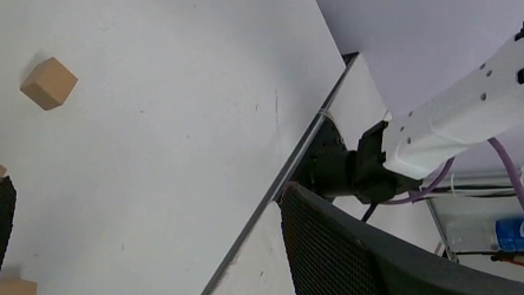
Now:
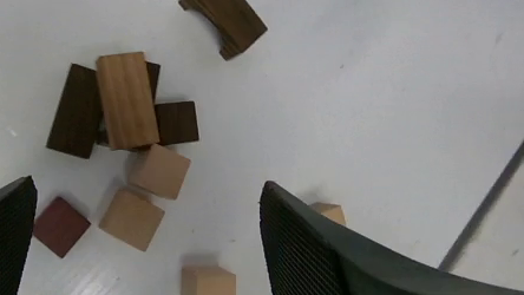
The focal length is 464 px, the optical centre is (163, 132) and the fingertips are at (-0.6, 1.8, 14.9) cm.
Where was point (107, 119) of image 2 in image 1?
out of view
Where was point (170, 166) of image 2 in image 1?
out of view
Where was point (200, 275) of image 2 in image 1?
[2, 284]
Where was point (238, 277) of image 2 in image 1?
[39, 287]
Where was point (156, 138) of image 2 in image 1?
out of view
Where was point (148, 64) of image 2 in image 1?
out of view
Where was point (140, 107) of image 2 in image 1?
out of view
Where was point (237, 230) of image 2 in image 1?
[41, 246]
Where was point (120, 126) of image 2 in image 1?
out of view
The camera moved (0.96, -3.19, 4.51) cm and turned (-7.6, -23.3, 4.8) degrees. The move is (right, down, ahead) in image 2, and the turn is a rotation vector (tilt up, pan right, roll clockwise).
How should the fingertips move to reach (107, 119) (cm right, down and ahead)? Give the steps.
Match in image 1: out of view, so can't triangulate
Estimated depth ≈ 28.9 cm
Right of the camera = (x − centre x) × depth / focal length = (107 − 163) × 28.9 / 464 = -3.5 cm
Down from the camera = (y − centre y) × depth / focal length = (119 − 132) × 28.9 / 464 = -0.8 cm
From the fingertips = (right, down, depth) − fingertips = (-3.5, -0.8, 28.9) − (-0.6, 1.8, 14.9) = (-2.9, -2.6, 14.0) cm
Is that point where the fingertips would close? no
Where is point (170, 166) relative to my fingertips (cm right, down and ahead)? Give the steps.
Match in image 1: out of view, so can't triangulate
Estimated depth ≈ 31.0 cm
Right of the camera = (x − centre x) × depth / focal length = (170 − 163) × 31.0 / 464 = 0.5 cm
Down from the camera = (y − centre y) × depth / focal length = (166 − 132) × 31.0 / 464 = 2.3 cm
From the fingertips = (right, down, depth) − fingertips = (0.5, 2.3, 31.0) − (-0.6, 1.8, 14.9) = (1.1, 0.5, 16.1) cm
Is that point where the fingertips would close? no
